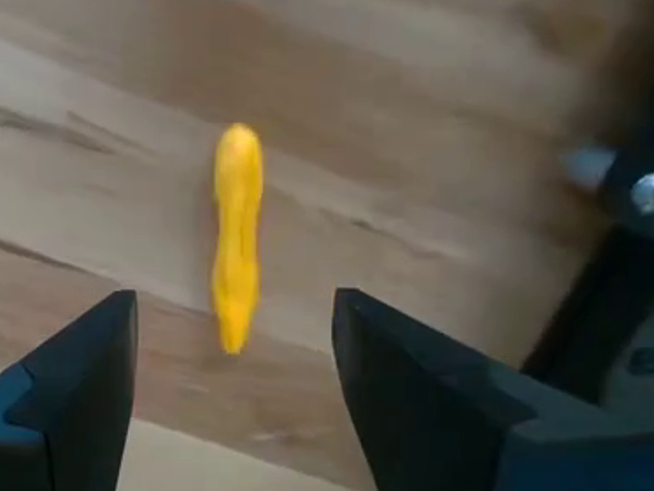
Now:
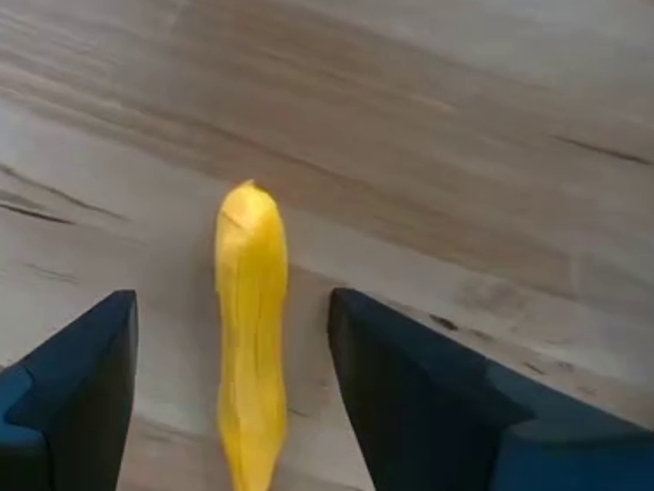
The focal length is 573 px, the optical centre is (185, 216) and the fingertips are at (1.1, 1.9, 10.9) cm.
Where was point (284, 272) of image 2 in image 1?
[260, 187]
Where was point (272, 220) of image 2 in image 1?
[254, 152]
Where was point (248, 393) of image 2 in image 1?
[235, 266]
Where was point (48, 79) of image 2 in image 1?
[103, 53]
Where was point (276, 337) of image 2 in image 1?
[253, 229]
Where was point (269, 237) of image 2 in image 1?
[252, 164]
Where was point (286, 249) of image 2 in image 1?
[262, 172]
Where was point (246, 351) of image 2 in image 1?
[235, 240]
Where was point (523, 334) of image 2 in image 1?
[412, 232]
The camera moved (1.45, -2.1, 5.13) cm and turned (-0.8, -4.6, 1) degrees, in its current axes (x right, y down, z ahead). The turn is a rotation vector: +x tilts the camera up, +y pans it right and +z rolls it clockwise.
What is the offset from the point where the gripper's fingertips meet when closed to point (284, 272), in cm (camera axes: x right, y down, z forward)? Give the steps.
Match in image 1: (260, 187)
Lens distortion: small
Corrected for the turn = (260, 187) rotated by (0.8, 4.6, -1) degrees = (307, 177)
Shift in y = 177 - 272 = -95 px
Pixels from centre = 177 - 216 = -39 px
Depth = (focal length * move down - pixels from centre * move ahead) / shift = (573 * (-2.1) - (-39) * 5.13) / (-95) = (-1203.3 - (-200.07)) / (-95) = -1003.23 / (-95) = 10.6 cm
Right of the camera = (x - centre x) * depth / focal length = (284 - 185) * 10.6 / 573 = 1.8 cm
Down from the camera = (y - centre y) * depth / focal length = (272 - 216) * 10.6 / 573 = 1.0 cm
From the fingertips = (right, down, depth) - fingertips = (1.8, 1.0, 10.6) - (1.1, 1.9, 10.9) = (0.7, -0.9, -0.3) cm
Would the fingertips close on that exact spot? yes
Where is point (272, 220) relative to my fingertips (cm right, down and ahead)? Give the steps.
Match in image 1: (254, 152)
Lens distortion: small
Corrected for the turn = (254, 152) rotated by (0.8, 4.6, -1) degrees = (300, 141)
Shift in y = 141 - 220 = -79 px
Pixels from centre = 141 - 216 = -75 px
Depth = (focal length * move down - pixels from centre * move ahead) / shift = (573 * (-2.1) - (-75) * 5.13) / (-79) = (-1203.3 - (-384.75)) / (-79) = -818.55 / (-79) = 10.4 cm
Right of the camera = (x - centre x) * depth / focal length = (272 - 185) * 10.4 / 573 = 1.6 cm
Down from the camera = (y - centre y) * depth / focal length = (220 - 216) * 10.4 / 573 = 0.1 cm
From the fingertips = (right, down, depth) - fingertips = (1.6, 0.1, 10.4) - (1.1, 1.9, 10.9) = (0.5, -1.8, -0.5) cm
Would the fingertips close on that exact spot? no
